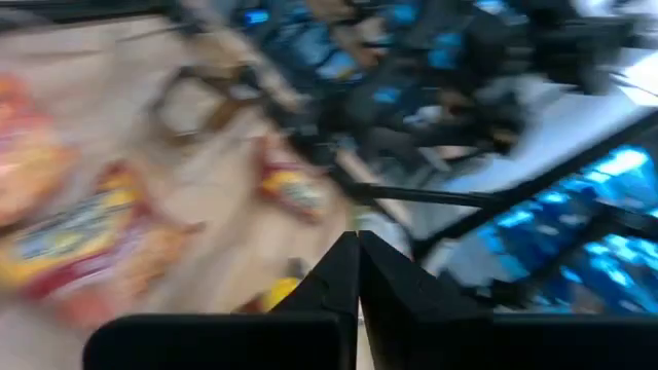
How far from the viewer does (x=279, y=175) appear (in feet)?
1.67

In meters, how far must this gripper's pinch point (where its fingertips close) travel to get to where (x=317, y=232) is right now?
0.47

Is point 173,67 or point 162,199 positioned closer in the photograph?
point 162,199

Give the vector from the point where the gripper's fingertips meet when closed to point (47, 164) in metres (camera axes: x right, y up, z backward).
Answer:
(-0.245, 0.038, -0.163)

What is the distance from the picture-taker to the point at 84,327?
9.37 inches

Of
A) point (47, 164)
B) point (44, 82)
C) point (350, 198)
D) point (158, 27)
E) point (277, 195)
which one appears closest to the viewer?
point (47, 164)

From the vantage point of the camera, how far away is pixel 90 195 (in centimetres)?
28.3

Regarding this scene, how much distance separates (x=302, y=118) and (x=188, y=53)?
24.3 cm

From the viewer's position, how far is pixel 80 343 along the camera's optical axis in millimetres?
259

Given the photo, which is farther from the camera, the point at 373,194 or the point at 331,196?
the point at 373,194

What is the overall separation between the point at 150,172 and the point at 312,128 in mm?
351

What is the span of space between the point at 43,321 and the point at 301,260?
0.31 metres

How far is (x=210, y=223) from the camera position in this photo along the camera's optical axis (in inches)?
16.43

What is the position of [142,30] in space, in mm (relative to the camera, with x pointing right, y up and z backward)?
(-304, 254, -530)

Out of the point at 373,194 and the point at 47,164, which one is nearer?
the point at 47,164

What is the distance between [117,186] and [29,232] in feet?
0.25

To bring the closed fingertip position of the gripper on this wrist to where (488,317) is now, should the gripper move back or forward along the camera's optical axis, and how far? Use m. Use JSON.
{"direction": "back", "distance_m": 0.073}

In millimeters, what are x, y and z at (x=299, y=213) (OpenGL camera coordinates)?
(-52, -42, -555)

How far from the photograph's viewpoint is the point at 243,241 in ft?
1.45

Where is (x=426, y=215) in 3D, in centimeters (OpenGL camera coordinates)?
(22.3, -6.4, -78.4)

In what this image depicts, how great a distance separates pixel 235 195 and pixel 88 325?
259 mm

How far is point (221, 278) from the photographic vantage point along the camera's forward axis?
385 mm

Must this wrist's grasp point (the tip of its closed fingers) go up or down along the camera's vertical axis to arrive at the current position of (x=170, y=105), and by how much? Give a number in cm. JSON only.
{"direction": "up", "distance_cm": 11.5}

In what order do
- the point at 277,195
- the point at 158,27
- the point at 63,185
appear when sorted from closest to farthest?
1. the point at 63,185
2. the point at 277,195
3. the point at 158,27

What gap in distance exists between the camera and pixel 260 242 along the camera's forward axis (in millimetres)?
461

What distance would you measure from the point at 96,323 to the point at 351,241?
242 millimetres

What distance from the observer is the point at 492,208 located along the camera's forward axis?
68.5cm
